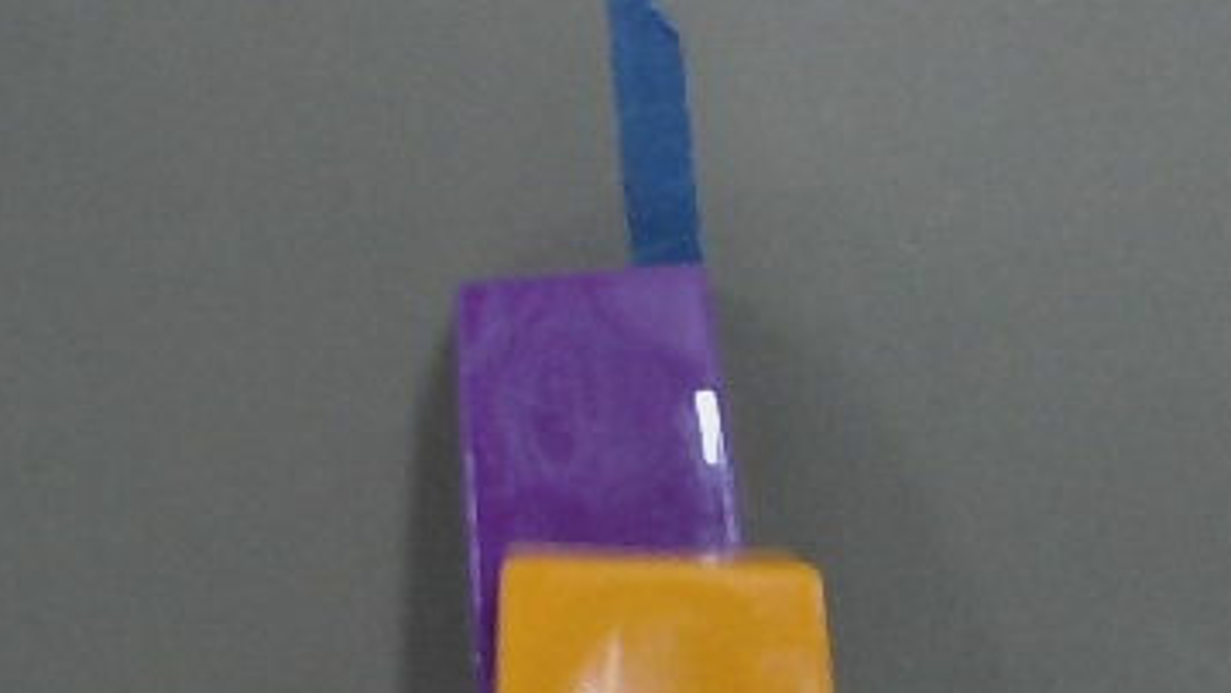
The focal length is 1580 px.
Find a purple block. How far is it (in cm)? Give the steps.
Location: (594, 409)
Edge pixels: (469, 502), (732, 483)
Size in the image = √((732 − 469)² + (502 − 483)²) = 264 px
Actual size ≈ 3.0 cm
Depth = focal length × actual size ÷ size in the image = 1580 × 3.0 ÷ 264 = 18.0 cm
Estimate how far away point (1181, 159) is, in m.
0.214
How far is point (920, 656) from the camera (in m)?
0.207
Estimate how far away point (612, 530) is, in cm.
17.9
